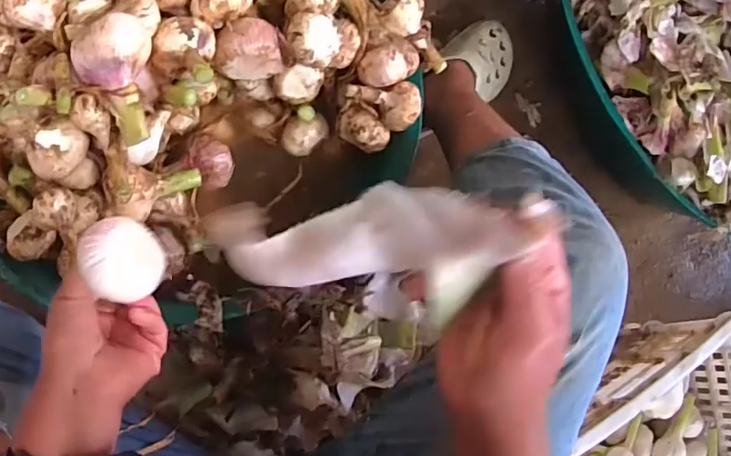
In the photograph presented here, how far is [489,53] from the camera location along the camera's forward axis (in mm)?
778

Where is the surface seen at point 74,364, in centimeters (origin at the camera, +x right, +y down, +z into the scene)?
(-17.3, 8.6, 30.0)

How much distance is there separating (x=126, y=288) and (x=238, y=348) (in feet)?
0.86

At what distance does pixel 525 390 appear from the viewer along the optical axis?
0.27 metres

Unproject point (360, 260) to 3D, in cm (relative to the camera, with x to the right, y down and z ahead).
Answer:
(-0.2, 1.6, 27.7)

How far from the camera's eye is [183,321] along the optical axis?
21.90 inches

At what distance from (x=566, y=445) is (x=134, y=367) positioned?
335mm

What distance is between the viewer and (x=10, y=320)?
37.0cm

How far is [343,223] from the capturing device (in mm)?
281

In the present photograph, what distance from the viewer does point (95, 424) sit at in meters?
0.29

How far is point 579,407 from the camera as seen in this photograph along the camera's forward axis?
0.41 m

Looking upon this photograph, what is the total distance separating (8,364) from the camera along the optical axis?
0.35m

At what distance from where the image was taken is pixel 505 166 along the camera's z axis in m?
0.55

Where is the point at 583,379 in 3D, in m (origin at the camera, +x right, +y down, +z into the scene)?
(0.179, 0.114, 0.407)
